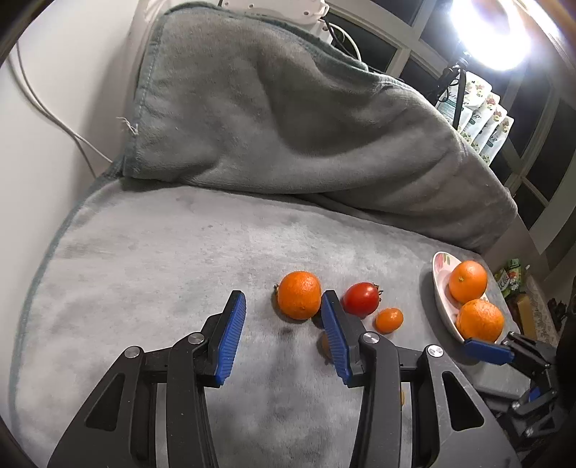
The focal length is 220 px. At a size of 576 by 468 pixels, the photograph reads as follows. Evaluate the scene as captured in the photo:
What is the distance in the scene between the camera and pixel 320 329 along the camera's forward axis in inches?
6.59

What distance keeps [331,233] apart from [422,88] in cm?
107.5

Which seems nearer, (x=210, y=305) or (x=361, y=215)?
(x=210, y=305)

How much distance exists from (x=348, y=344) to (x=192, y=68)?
0.816 feet

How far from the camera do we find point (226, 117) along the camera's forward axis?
20.1 cm

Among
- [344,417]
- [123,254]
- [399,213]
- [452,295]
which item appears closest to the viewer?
[344,417]

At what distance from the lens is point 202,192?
0.227 metres

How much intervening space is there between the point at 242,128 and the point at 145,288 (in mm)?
179

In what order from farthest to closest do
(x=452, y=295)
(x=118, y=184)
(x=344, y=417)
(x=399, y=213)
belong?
1. (x=399, y=213)
2. (x=452, y=295)
3. (x=118, y=184)
4. (x=344, y=417)

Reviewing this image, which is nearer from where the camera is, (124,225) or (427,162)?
(124,225)

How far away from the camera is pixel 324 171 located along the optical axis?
0.815ft

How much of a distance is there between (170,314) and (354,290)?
0.488 feet

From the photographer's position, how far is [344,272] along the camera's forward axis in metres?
0.222

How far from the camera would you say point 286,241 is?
0.728 ft

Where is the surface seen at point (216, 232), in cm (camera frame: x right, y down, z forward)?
(-6.5, -0.2, 19.7)

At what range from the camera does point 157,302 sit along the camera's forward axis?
13.1cm

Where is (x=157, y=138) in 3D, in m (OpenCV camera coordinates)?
(-0.122, -0.090, 0.168)

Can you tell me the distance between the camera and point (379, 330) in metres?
0.181

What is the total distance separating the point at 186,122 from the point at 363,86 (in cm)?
17.7

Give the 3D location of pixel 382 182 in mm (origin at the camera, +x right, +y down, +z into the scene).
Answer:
(129, -69, 276)

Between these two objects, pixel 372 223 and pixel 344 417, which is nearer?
pixel 344 417

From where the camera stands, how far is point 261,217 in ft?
0.766
